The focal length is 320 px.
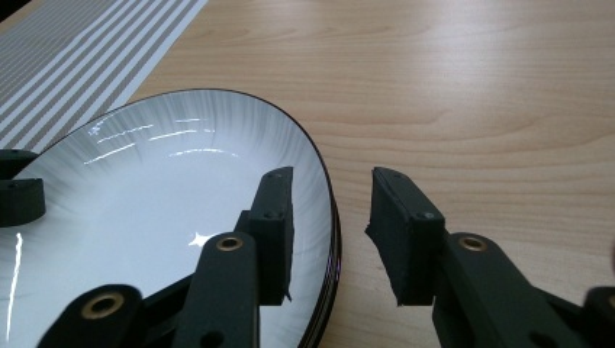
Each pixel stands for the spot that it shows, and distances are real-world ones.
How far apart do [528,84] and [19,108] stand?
17.18 inches

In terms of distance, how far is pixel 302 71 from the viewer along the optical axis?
255 millimetres

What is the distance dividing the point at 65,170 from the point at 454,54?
27.0 cm

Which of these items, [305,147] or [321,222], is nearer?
[321,222]

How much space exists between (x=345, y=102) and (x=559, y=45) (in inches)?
6.03

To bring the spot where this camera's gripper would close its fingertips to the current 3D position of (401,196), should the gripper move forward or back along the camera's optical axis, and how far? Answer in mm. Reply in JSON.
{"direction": "back", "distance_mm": 28}

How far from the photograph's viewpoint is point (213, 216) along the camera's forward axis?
6.90 inches

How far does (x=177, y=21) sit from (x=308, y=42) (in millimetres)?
173

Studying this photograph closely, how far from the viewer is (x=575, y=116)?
0.183 meters

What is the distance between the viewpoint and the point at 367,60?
0.248 metres

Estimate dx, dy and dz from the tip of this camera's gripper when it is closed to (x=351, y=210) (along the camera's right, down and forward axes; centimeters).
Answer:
(1.6, 1.4, 6.3)

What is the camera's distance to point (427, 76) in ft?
0.738

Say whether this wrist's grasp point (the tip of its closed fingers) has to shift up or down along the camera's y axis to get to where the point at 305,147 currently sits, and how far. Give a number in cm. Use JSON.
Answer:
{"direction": "up", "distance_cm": 1.8}

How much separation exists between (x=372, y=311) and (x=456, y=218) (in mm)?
64

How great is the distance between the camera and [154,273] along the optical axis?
0.167m

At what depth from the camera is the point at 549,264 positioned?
0.141 m

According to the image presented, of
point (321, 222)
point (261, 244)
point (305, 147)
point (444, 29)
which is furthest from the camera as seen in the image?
point (444, 29)

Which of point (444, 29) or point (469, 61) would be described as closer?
point (469, 61)

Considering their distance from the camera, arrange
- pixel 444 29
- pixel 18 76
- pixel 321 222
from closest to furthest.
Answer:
pixel 321 222, pixel 444 29, pixel 18 76

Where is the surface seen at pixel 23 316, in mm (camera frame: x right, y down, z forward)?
(-139, 71, 155)

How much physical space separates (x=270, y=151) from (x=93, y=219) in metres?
0.116

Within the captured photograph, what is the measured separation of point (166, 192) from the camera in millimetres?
191

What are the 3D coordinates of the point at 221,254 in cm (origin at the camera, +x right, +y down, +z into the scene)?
(-1.7, 1.6, 6.3)

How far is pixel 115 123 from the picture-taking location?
18.8cm

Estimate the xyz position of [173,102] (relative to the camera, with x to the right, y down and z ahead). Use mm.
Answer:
(-80, -43, 189)

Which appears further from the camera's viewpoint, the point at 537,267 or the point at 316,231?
the point at 537,267

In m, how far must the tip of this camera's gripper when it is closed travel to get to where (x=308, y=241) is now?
0.026
